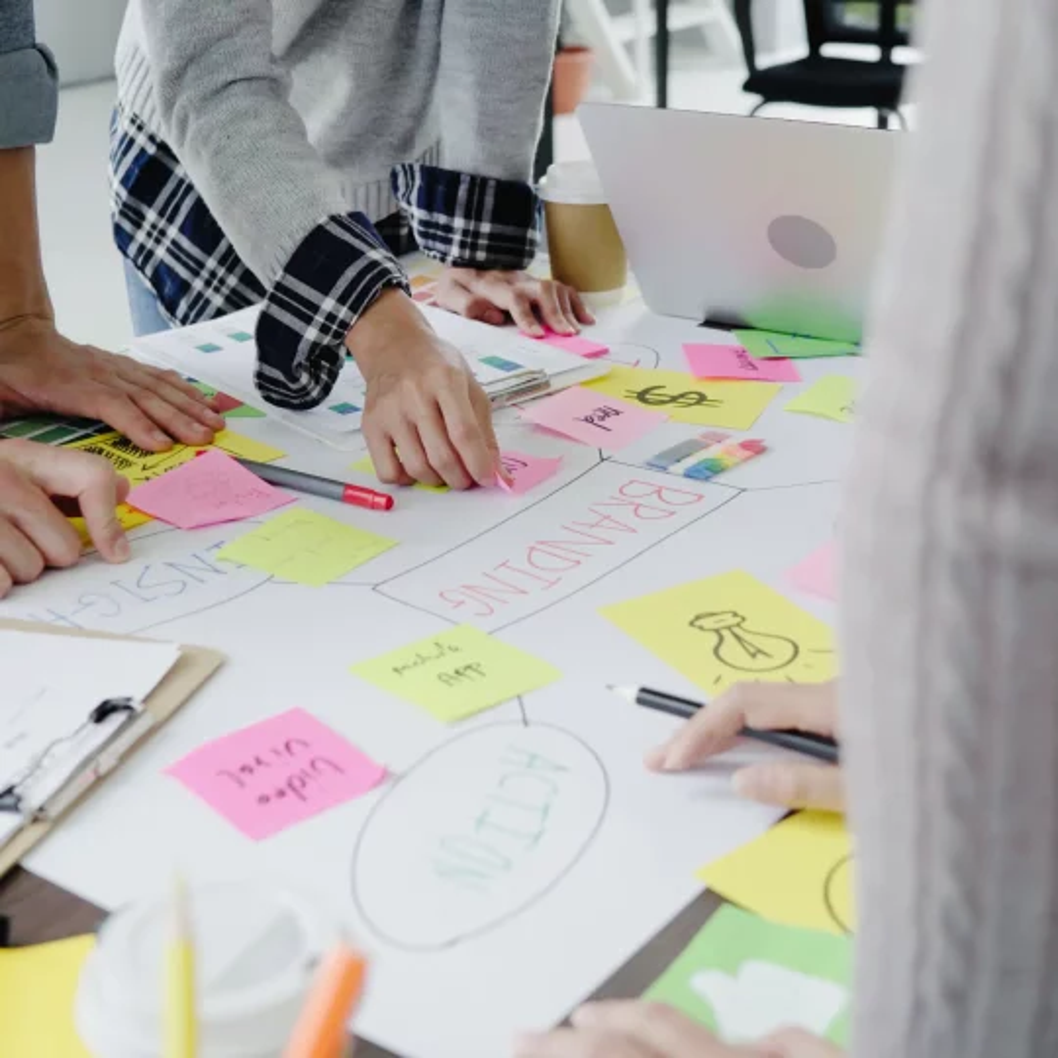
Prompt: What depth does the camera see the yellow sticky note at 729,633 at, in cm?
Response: 106.7 cm

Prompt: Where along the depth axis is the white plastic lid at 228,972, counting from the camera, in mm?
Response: 779 mm

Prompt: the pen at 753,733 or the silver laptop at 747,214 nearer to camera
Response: the pen

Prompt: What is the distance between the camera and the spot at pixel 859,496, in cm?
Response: 62.8 cm

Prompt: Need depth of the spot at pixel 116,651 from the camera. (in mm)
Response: 1048 mm

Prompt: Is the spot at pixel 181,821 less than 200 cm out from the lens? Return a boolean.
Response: true

